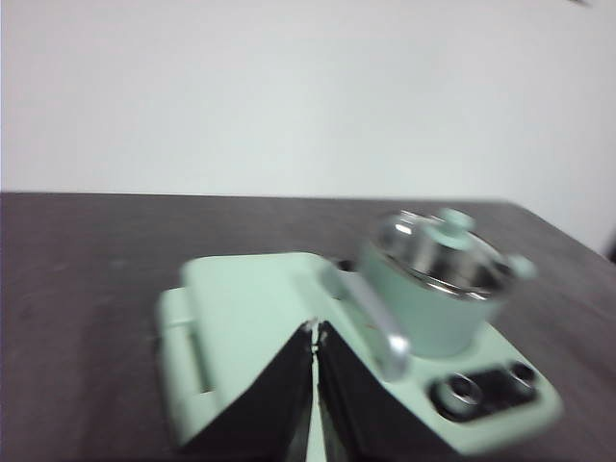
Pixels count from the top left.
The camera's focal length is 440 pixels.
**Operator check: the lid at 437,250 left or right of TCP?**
Right

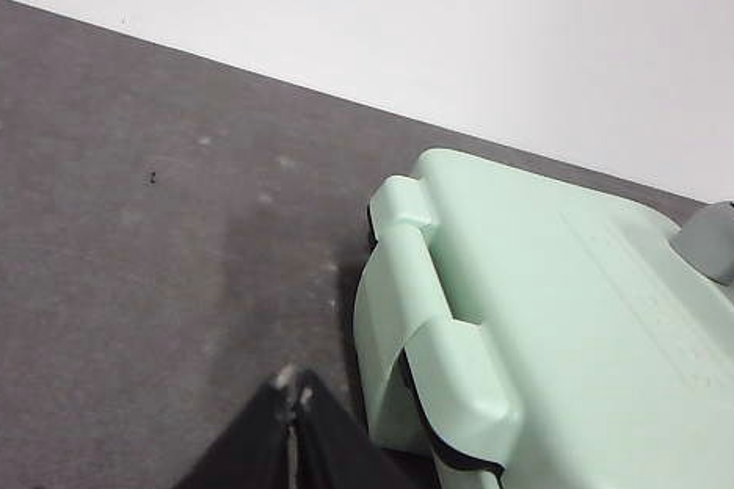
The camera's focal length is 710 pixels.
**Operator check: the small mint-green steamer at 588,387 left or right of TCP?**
Right

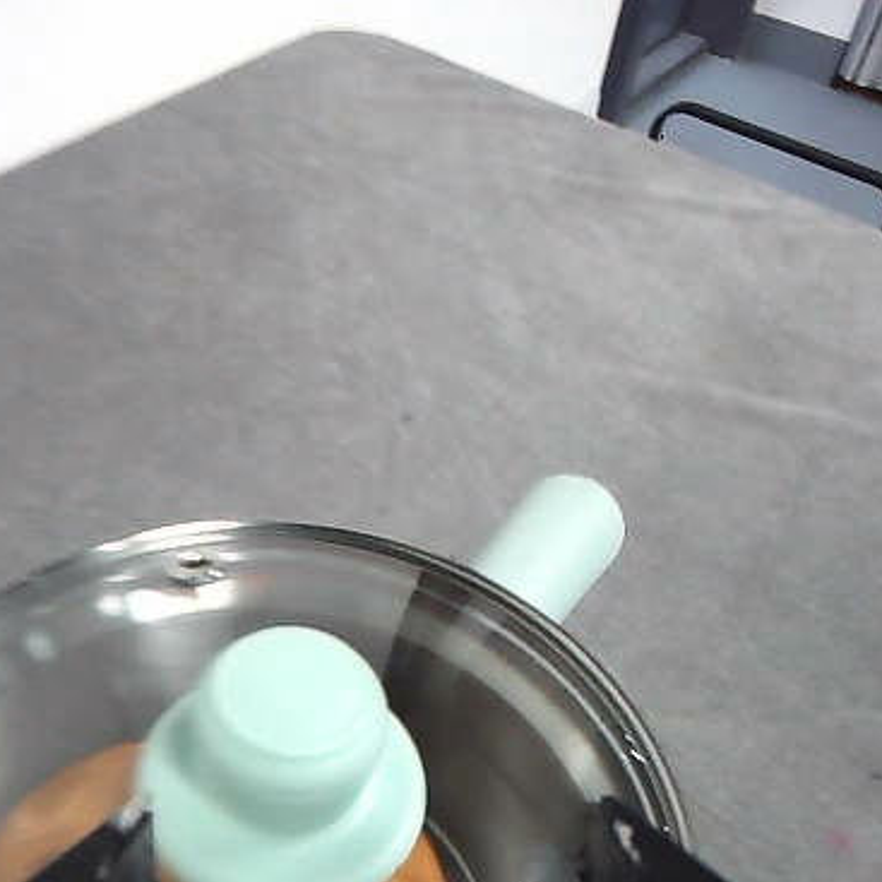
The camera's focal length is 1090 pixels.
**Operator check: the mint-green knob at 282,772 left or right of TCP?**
Left

